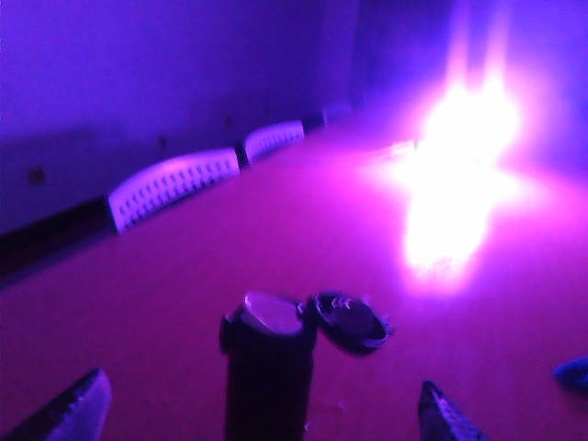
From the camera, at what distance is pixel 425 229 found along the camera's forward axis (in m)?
0.986

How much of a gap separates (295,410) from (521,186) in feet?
4.293

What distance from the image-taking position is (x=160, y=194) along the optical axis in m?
1.036

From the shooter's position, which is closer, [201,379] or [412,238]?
[201,379]

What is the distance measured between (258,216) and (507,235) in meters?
0.587

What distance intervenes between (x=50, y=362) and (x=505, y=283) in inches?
29.20

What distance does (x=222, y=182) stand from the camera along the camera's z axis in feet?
3.876

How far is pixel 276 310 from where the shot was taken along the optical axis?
300 millimetres

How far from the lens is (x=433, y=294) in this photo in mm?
730

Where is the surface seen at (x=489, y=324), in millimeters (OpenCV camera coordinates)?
(299, 166, 662)

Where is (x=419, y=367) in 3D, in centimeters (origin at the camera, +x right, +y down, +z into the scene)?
(16.0, 19.8, 56.1)

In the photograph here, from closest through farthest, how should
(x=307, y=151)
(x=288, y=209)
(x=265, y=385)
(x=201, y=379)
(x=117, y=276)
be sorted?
(x=265, y=385) < (x=201, y=379) < (x=117, y=276) < (x=288, y=209) < (x=307, y=151)

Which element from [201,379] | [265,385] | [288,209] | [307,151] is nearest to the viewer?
[265,385]

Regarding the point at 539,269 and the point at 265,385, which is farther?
the point at 539,269

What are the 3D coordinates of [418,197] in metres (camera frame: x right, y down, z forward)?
(0.339, -0.063, 1.190)

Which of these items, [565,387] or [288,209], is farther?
[288,209]

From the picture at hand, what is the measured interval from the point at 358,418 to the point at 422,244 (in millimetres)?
504

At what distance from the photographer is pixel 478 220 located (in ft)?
3.479

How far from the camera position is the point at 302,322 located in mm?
296

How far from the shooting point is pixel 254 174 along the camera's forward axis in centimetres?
127.2

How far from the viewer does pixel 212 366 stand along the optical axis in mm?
532

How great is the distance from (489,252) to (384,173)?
55.2 cm

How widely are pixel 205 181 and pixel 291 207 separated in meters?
0.298
